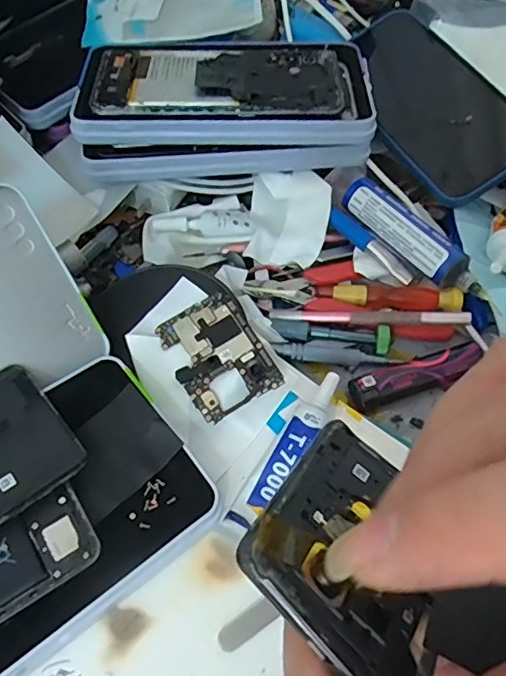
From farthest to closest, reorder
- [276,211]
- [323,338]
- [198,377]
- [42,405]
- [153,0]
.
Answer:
[153,0]
[276,211]
[323,338]
[198,377]
[42,405]

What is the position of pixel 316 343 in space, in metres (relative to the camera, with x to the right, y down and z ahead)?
(0.037, 0.003, 0.316)

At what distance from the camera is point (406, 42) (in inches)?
16.50

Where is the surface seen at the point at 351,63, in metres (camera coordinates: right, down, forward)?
(0.068, -0.189, 0.369)

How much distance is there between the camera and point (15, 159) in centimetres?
33.6

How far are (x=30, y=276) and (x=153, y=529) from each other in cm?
14.1

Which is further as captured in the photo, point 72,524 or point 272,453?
point 272,453

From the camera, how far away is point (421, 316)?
31.1 cm

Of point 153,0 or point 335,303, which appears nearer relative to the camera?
point 335,303

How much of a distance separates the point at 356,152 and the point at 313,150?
0.094ft

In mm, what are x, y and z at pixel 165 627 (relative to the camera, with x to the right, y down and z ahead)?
(-37, 124, 230)

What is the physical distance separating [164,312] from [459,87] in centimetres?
28.0

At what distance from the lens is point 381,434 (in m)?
0.285

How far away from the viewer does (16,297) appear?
0.275 metres

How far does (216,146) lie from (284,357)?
0.468 feet

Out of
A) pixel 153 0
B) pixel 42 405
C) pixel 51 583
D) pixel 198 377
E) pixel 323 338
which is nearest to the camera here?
pixel 51 583

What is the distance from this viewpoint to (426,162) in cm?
45.0

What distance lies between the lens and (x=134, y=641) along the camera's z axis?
0.746 ft

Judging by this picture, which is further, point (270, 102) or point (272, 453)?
point (270, 102)

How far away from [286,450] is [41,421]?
0.388 ft

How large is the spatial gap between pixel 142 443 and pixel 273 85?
0.773ft

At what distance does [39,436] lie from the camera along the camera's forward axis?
0.821ft

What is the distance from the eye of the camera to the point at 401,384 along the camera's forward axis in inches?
11.70
